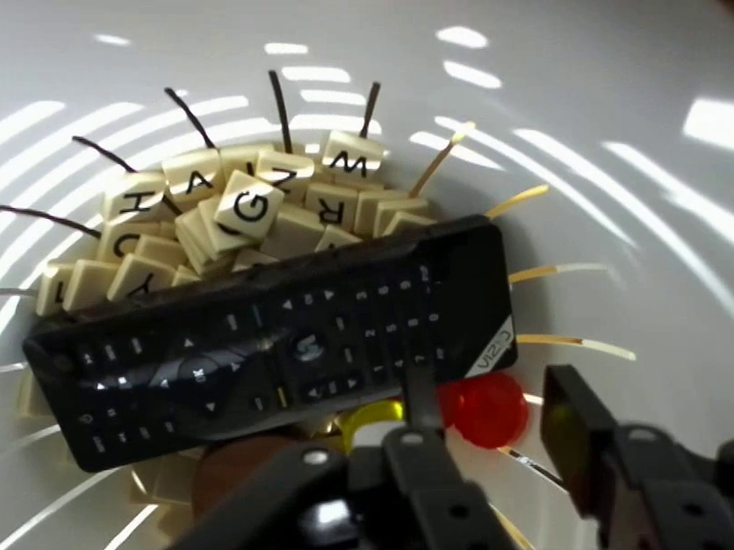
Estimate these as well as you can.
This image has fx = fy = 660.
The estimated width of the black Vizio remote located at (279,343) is 5.5 cm.
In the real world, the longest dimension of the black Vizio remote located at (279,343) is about 15.8 cm.
